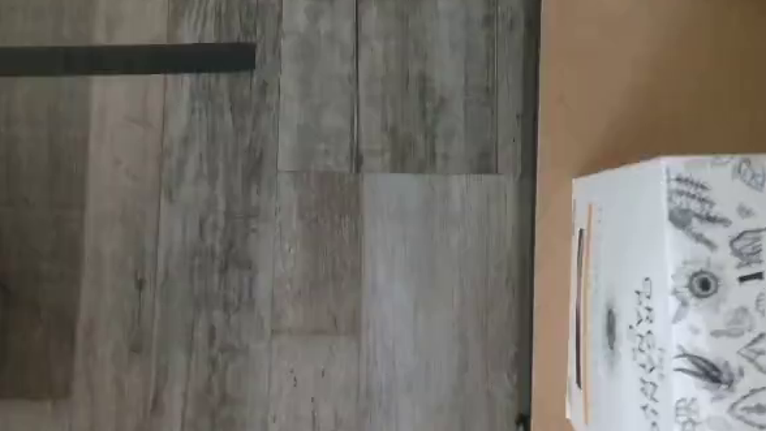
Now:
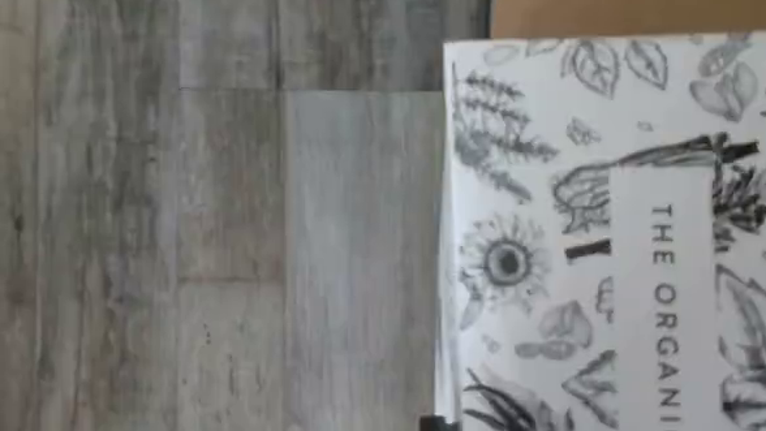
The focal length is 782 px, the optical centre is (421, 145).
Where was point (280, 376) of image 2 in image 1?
[355, 417]
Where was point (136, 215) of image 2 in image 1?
[238, 277]
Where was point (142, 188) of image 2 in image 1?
[244, 253]
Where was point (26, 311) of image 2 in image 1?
[143, 358]
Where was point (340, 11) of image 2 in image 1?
[410, 108]
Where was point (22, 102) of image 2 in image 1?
[148, 181]
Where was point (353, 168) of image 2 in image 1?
[419, 238]
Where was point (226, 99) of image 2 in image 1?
[314, 180]
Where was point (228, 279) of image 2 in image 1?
[313, 331]
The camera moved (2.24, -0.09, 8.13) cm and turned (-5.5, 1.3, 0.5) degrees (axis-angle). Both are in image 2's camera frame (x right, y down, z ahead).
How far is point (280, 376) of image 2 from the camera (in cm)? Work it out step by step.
Same point in image 1: (355, 417)
Lens distortion: small
Without the rotation = (355, 417) rotated by (5.5, -1.3, -0.5) degrees = (341, 336)
Parallax in x = 341 - 280 = 61 px
Pixels from centre = 341 - 421 = -80 px
Depth = (focal length × move right - pixels from centre × move ahead) / parallax = (782 × 2.24 - (-80) × 8.13) / 61 = (1751.68 - (-650.4)) / 61 = 2402.08 / 61 = 39.4 cm
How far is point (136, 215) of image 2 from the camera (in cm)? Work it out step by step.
Same point in image 1: (238, 277)
Lens distortion: small
Without the rotation = (238, 277) rotated by (5.5, -1.3, -0.5) degrees = (222, 203)
Parallax in x = 222 - 136 = 86 px
Pixels from centre = 222 - 421 = -199 px
Depth = (focal length × move right - pixels from centre × move ahead) / parallax = (782 × 2.24 - (-199) × 8.13) / 86 = (1751.68 - (-1617.87)) / 86 = 3369.55 / 86 = 39.2 cm
